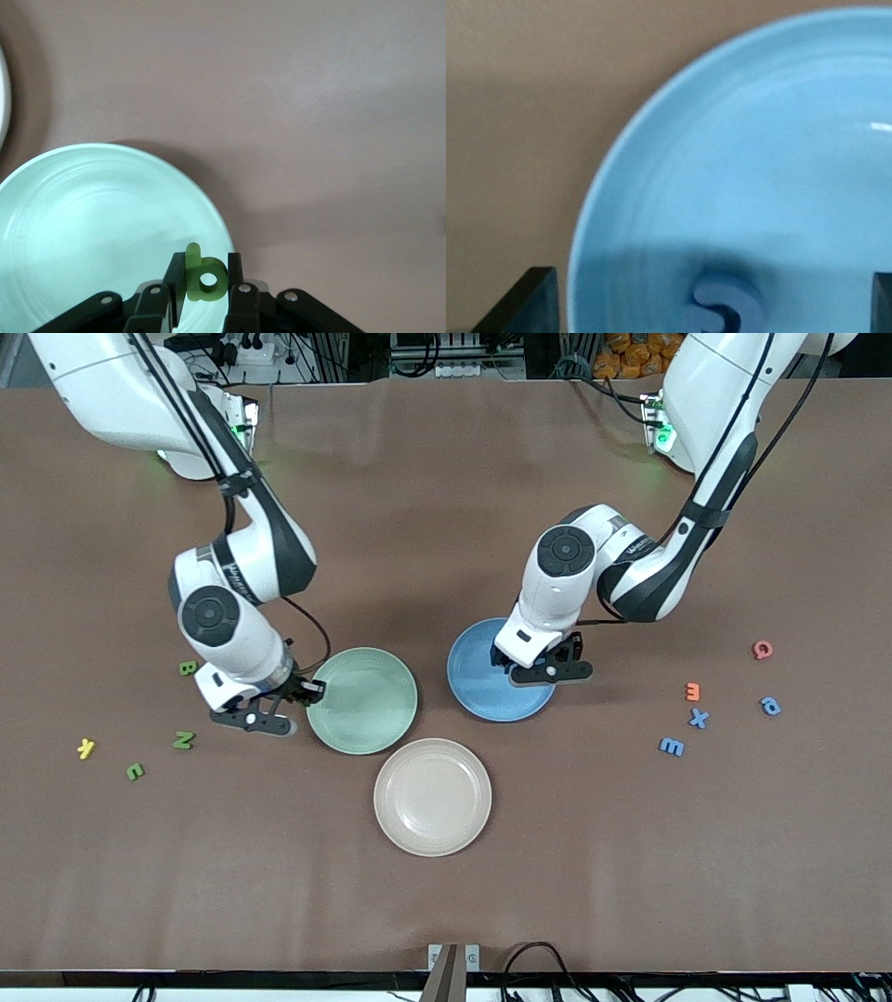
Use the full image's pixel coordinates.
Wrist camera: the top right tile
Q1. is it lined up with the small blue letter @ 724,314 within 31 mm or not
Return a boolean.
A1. True

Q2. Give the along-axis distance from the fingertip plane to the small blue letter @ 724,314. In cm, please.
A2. 2.8

